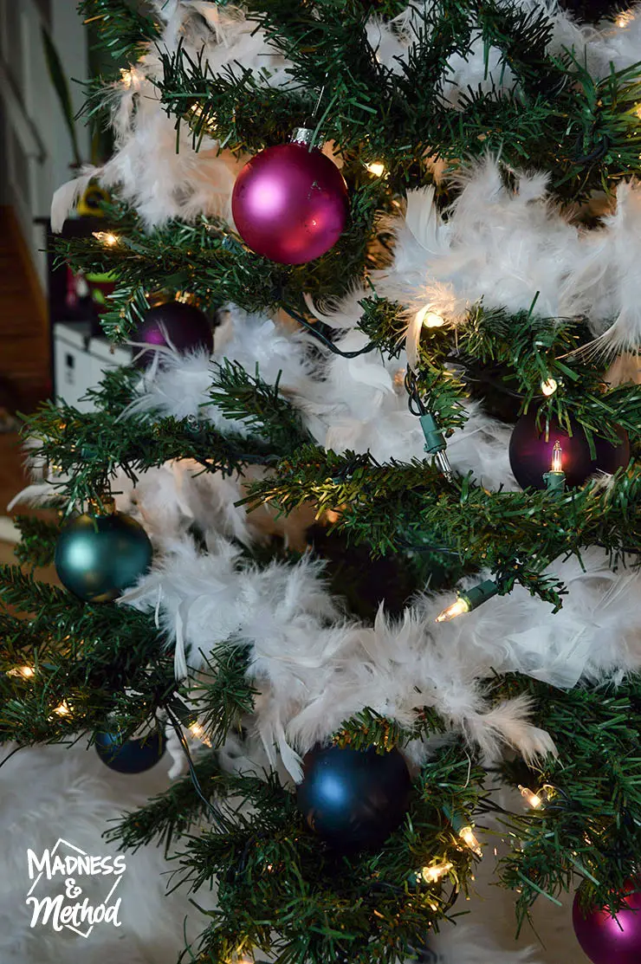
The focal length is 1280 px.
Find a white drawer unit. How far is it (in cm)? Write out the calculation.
Position in the image: (81, 363)
Endpoints: (71, 404), (87, 323)
Size in the image = sqrt((87 - 71)**2 + (404 - 323)**2) = 83 px
True size ~ 14.0 cm
Depth = focal length * true size / size in the image = 1280 * 14.0 / 83 = 215.9 cm
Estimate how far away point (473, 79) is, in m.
0.841
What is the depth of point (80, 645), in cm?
94.4
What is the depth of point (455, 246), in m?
0.845
